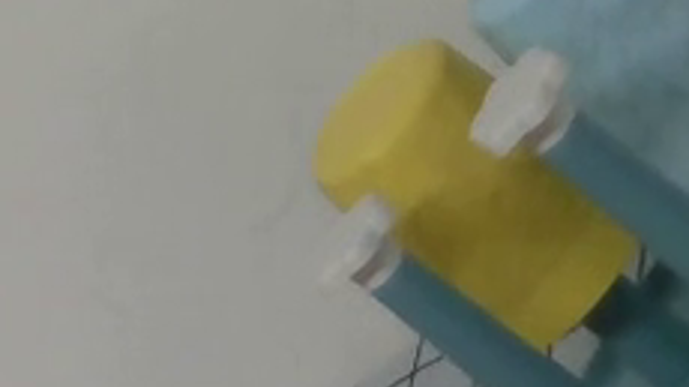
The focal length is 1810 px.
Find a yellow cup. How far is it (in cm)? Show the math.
Pixel: (501, 226)
Edges: (347, 90), (608, 286)
Size in the image = √((608 - 347)² + (286 - 90)²) = 326 px
True size ≈ 10.3 cm
Distance from the camera = focal length × true size / size in the image = 1810 × 10.3 / 326 = 57.2 cm
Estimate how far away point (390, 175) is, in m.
0.535
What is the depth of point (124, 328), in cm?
80.1
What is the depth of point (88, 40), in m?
0.682
